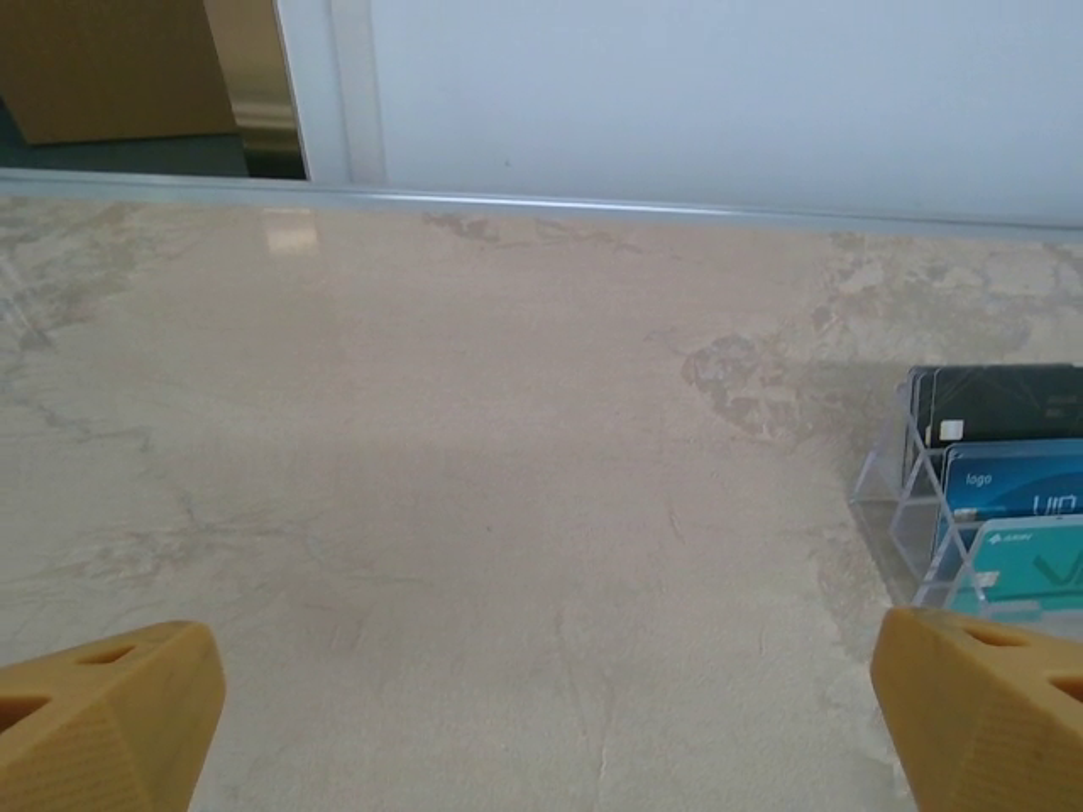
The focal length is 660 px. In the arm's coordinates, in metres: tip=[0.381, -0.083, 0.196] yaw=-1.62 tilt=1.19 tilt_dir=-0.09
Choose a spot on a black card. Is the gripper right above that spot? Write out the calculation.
Black card: at (999, 405)
Where the gripper would land: below the picture
Gap right in the picture ≈ 0.220 m
Gap up in the picture ≈ 0.161 m
Picture right, in the arm's axes = (cos(yaw), sin(yaw)) = (cos(-1.62), sin(-1.62)) = (-0.049, -0.999)
Picture up, in the arm's axes = (-sin(yaw), cos(yaw)) = (0.999, -0.049)
Move = gap right × picture right + gap up × picture up = 0.220 × (-0.049, -0.999) + 0.161 × (0.999, -0.049) = (0.150, -0.228) m
New position = tip + move = (0.381, -0.083) + (0.150, -0.228) = (0.531, -0.311) m
Distance to move = √(0.150² + (-0.228)²) = 0.273 m
Lined up (within 0.02 m)? 0.273 ≥ 0.02, so no
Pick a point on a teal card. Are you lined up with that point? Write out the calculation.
Teal card: at (1024, 565)
Where the gripper would land: below the picture
Gap right in the picture ≈ 0.217 m
Gap up in the picture ≈ 0.096 m
Picture right, in the arm's axes = (cos(yaw), sin(yaw)) = (cos(-1.62), sin(-1.62)) = (-0.049, -0.999)
Picture up, in the arm's axes = (-sin(yaw), cos(yaw)) = (0.999, -0.049)
Move = gap right × picture right + gap up × picture up = 0.217 × (-0.049, -0.999) + 0.096 × (0.999, -0.049) = (0.085, -0.221) m
New position = tip + move = (0.381, -0.083) + (0.085, -0.221) = (0.466, -0.304) m
Distance to move = √(0.085² + (-0.221)²) = 0.237 m
Lined up (within 0.02 m)? 0.237 ≥ 0.02, so no
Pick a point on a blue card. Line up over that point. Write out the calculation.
Blue card: at (1017, 481)
Where the gripper would land: below the picture
Gap right in the picture ≈ 0.220 m
Gap up in the picture ≈ 0.128 m
Picture right, in the arm's axes = (cos(yaw), sin(yaw)) = (cos(-1.62), sin(-1.62)) = (-0.049, -0.999)
Picture up, in the arm's axes = (-sin(yaw), cos(yaw)) = (0.999, -0.049)
Move = gap right × picture right + gap up × picture up = 0.220 × (-0.049, -0.999) + 0.128 × (0.999, -0.049) = (0.117, -0.226) m
New position = tip + move = (0.381, -0.083) + (0.117, -0.226) = (0.498, -0.309) m
Distance to move = √(0.117² + (-0.226)²) = 0.254 m
Already lined up (within 0.02 m)? 0.254 ≥ 0.02, so no
